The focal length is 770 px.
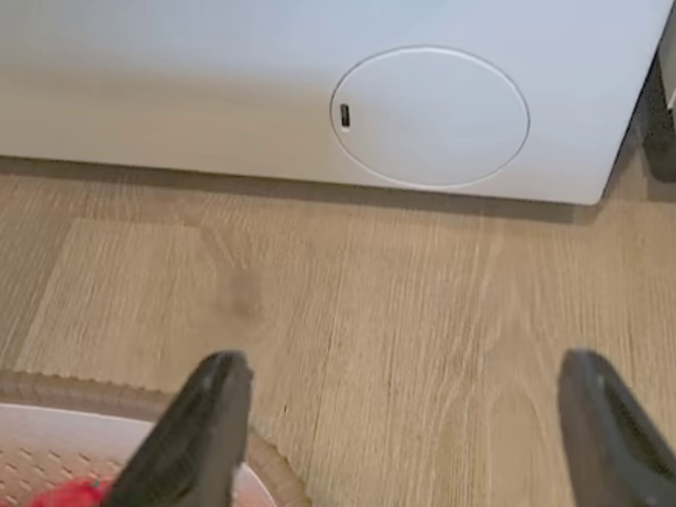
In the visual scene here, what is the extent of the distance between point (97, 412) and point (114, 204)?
25.4 centimetres

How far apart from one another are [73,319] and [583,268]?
319 mm

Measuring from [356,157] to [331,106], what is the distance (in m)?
0.045

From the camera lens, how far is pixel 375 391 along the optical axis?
44.5cm

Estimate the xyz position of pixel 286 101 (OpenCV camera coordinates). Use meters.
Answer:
(-0.029, -0.084, 0.430)

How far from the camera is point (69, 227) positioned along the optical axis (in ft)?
1.694

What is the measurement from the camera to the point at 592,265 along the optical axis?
486 millimetres

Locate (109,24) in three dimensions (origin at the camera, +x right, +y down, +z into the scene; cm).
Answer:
(-11.7, -11.7, 39.9)

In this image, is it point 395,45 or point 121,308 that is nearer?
point 395,45

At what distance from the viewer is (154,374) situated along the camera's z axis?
457 millimetres

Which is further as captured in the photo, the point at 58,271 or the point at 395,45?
the point at 58,271

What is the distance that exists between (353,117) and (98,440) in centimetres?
22.0

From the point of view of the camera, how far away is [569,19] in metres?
0.358

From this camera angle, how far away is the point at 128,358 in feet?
1.518

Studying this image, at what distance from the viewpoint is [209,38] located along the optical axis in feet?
1.306

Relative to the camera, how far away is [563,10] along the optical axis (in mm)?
354

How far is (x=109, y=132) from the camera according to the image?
47.9 cm

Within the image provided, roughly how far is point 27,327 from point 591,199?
35.5 centimetres

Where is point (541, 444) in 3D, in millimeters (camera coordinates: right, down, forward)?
(113, 106, 423)
